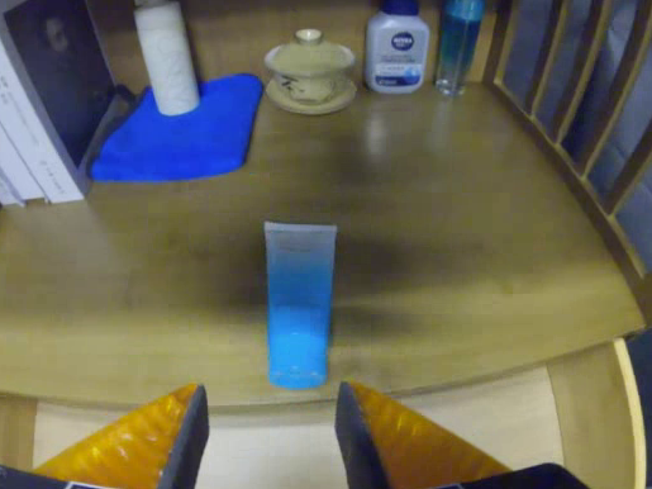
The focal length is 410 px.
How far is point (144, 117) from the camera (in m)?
0.37
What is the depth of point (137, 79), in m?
0.39
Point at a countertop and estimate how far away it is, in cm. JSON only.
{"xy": [472, 248], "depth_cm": 24.9}
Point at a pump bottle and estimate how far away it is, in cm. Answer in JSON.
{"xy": [163, 39], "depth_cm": 31.6}
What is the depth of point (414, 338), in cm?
21.1
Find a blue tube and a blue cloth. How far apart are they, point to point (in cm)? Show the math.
Blue tube: at (300, 305), depth: about 20.7 cm
Blue cloth: at (184, 132), depth: about 34.7 cm
Offset in the image plane: about 17.3 cm
Depth offset = 34.7 - 20.7 = 14.0 cm
Distance = sqrt(offset in the image plane^2 + depth offset^2) = sqrt(17.3^2 + 14.0^2) = 22.3 cm
